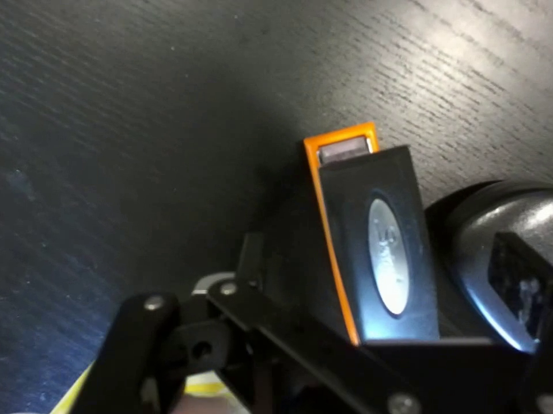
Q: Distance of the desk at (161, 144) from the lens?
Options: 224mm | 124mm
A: 224mm
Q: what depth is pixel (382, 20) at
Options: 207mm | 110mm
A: 207mm
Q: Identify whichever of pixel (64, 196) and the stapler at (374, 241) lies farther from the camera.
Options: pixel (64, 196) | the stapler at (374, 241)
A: pixel (64, 196)
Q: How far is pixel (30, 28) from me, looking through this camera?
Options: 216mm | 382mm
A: 216mm
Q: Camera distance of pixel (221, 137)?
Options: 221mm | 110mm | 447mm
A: 221mm
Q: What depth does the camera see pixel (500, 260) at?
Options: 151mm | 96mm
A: 151mm
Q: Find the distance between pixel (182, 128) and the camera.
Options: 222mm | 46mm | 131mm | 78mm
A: 222mm
